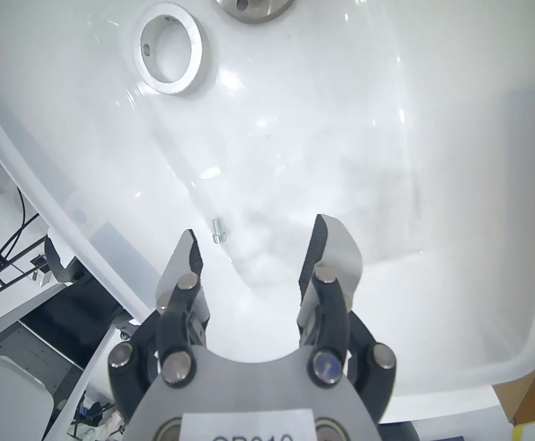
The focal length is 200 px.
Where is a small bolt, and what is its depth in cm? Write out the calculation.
Pixel: (219, 231)
Endpoints: (218, 218), (219, 243)
Size in the image = √((219 − 218)² + (243 − 218)²) = 25 px
Real size ≈ 2.7 cm
Depth = focal length × real size / size in the image = 200 × 2.7 / 25 = 21.6 cm
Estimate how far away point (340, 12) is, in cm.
10.9
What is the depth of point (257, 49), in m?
0.13
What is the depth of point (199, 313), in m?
0.08
